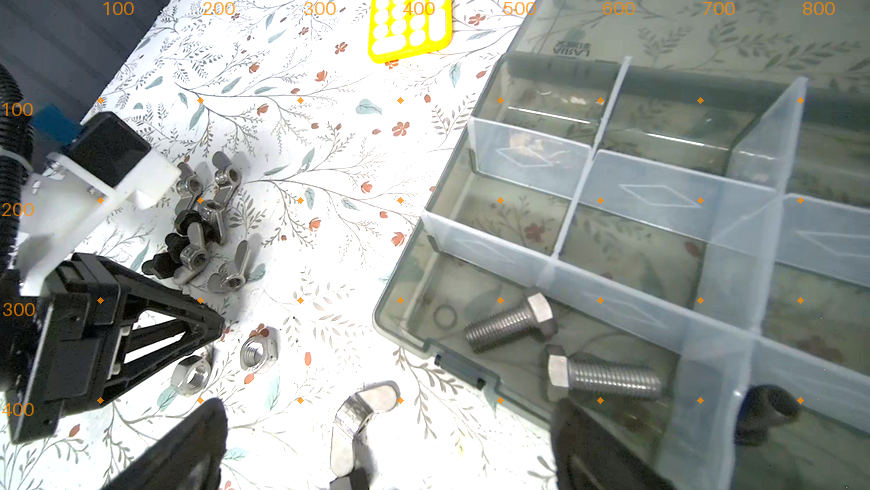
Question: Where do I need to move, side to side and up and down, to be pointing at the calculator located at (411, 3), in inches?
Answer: That's 1.1 inches right and 5.2 inches up.

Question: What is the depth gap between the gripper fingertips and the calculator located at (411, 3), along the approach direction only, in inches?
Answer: It's 13.2 inches.

